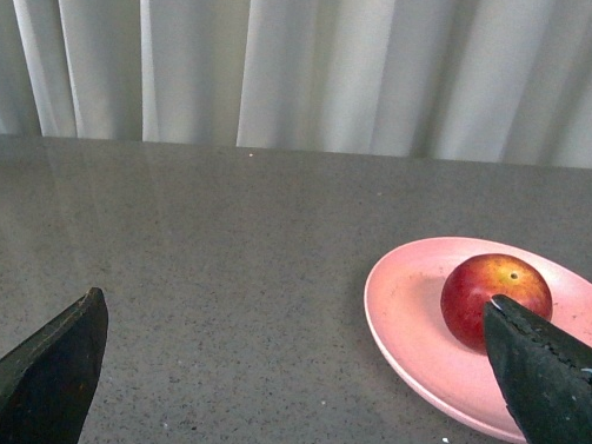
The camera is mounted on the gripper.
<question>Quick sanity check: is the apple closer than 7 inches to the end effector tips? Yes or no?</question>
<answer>no</answer>
